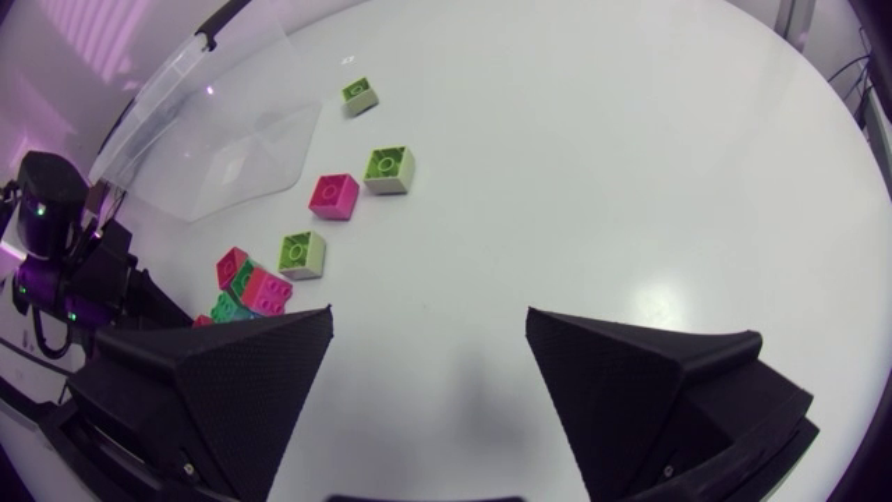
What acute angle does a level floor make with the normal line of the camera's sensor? 62 degrees
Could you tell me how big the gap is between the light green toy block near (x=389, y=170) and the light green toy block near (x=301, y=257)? 5.3 centimetres
